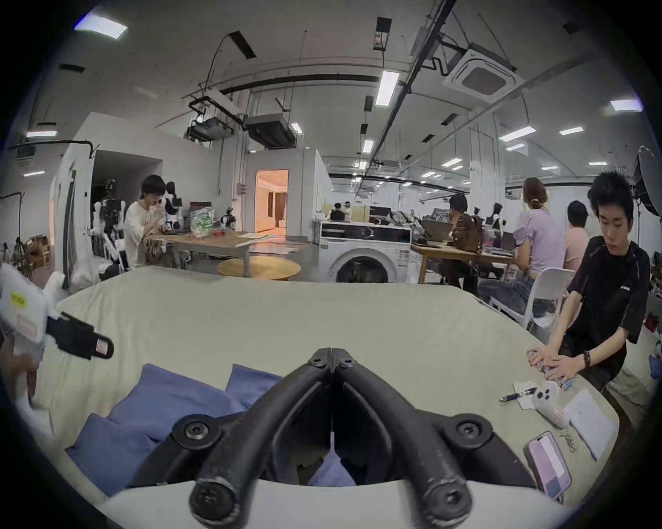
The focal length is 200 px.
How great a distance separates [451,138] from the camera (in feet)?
17.780

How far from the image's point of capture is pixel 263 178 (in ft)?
19.993

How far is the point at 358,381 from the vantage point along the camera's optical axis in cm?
7.5

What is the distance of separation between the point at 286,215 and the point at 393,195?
13.921 ft

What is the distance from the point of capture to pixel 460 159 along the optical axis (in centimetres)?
543.4

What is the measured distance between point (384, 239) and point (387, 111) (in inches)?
279.80

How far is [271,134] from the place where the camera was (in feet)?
14.438

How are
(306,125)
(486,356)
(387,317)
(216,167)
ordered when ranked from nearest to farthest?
(486,356) < (387,317) < (216,167) < (306,125)

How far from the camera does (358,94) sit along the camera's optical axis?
184.83 inches

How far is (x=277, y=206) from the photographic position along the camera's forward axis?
6461 mm

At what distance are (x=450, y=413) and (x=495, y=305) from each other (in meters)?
1.151

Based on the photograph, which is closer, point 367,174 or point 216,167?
point 216,167

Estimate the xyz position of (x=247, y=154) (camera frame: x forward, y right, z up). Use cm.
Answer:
(543.7, -274.5, 365.1)

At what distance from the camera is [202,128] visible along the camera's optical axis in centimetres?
368.4

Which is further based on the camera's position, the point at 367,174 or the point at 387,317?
the point at 367,174

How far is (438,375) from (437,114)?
808.8 centimetres

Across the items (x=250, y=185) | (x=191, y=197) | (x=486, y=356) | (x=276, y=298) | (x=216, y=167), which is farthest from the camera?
(x=250, y=185)

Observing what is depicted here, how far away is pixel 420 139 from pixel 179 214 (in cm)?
889.3

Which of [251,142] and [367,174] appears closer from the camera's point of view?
[251,142]

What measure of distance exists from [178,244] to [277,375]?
113.0 cm

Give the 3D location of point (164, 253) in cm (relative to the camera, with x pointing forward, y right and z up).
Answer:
(123.6, -137.5, 9.5)

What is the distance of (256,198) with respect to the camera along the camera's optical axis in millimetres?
5846

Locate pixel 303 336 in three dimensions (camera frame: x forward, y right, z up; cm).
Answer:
(49.1, -7.1, -18.8)
